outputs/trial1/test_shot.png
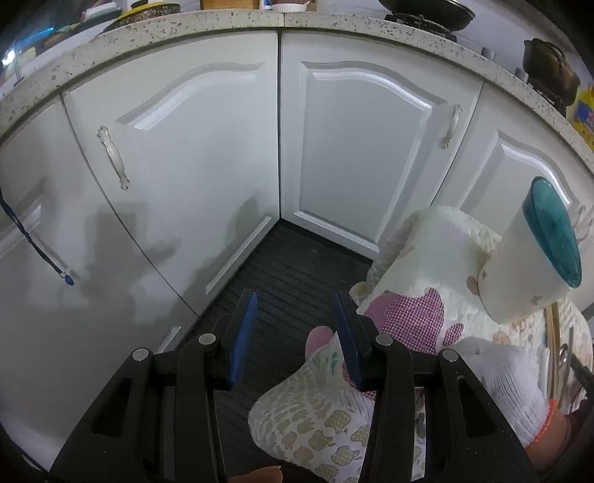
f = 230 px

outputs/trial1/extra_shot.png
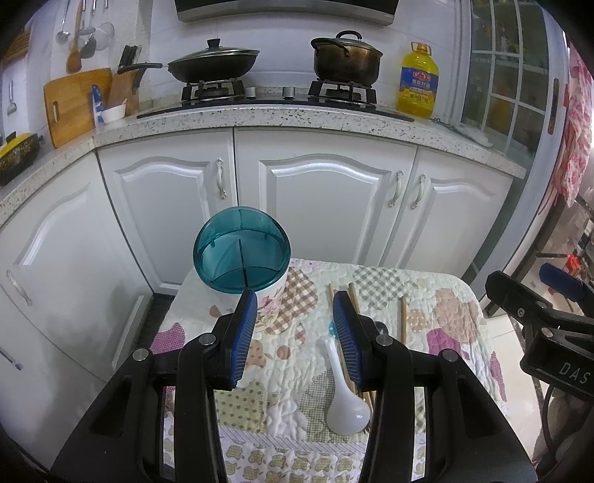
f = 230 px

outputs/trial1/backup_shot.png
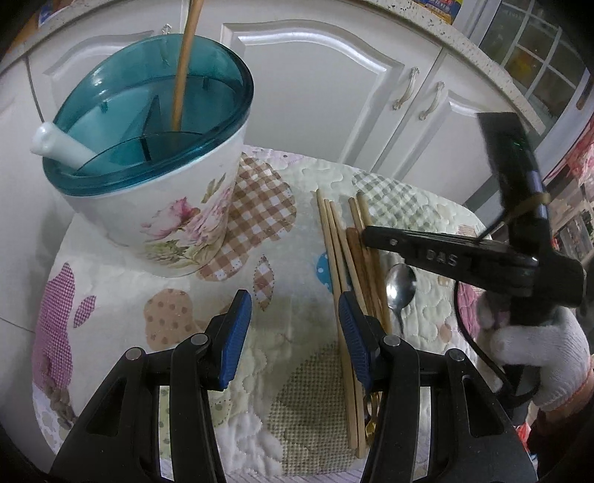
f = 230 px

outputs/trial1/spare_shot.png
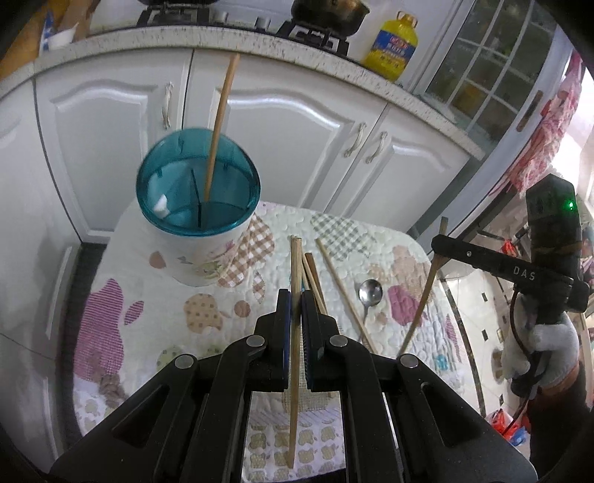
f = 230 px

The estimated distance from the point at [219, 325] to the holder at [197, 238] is 11.7 cm.
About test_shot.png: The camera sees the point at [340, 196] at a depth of 64.2 cm.
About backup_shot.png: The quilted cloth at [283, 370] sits 14.3 cm from the camera.
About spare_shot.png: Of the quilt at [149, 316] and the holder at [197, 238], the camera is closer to the holder.
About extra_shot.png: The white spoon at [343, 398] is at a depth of 23.2 cm.
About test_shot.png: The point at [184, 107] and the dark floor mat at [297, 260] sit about 60.5 cm from each other.
